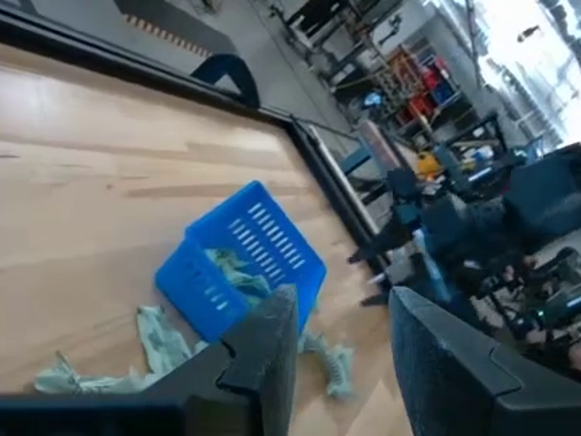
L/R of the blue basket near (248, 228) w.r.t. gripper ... left
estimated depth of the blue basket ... 42.9 centimeters
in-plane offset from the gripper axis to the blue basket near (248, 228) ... left 7.2 centimeters and down 8.6 centimeters
